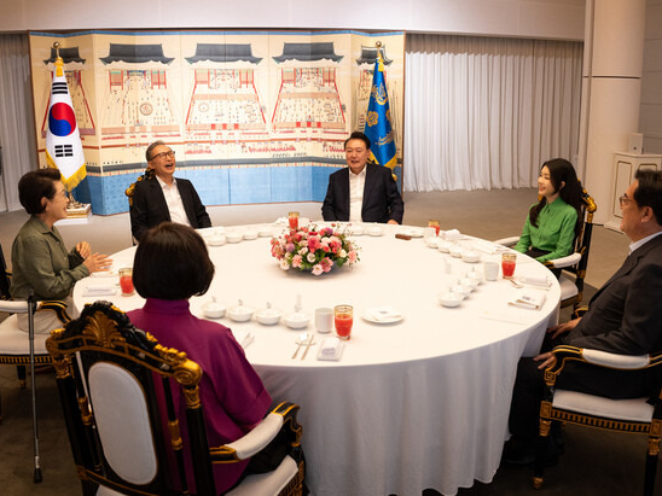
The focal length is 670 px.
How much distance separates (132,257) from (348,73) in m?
5.67

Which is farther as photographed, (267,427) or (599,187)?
(599,187)

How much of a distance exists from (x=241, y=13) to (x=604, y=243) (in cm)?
521

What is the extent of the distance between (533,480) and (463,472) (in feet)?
1.39

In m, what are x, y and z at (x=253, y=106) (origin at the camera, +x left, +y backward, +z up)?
(1.04, -8.96, 1.88)

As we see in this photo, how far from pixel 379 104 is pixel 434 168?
8.02ft

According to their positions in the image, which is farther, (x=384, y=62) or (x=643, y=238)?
(x=384, y=62)

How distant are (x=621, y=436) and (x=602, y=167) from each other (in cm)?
538

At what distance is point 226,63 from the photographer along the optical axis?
345 inches

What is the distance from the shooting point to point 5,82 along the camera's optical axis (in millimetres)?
9212

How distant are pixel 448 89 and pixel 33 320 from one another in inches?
342

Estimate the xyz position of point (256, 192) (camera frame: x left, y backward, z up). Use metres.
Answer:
(1.02, -9.26, 0.77)

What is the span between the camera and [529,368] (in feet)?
9.31

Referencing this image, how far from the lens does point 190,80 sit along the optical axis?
873cm

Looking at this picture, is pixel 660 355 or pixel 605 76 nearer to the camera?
pixel 660 355

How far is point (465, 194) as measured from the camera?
1055 centimetres

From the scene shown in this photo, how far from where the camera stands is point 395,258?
376cm

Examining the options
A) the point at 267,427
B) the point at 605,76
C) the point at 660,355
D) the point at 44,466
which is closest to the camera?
the point at 267,427

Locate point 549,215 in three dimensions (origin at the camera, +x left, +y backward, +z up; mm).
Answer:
(-1364, -4194, 204)

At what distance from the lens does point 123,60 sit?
8455mm

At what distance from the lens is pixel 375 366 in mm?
2359

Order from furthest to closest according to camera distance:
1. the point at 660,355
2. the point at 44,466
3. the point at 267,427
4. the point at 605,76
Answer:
the point at 605,76 > the point at 44,466 > the point at 660,355 > the point at 267,427

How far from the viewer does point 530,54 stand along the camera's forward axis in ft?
35.9
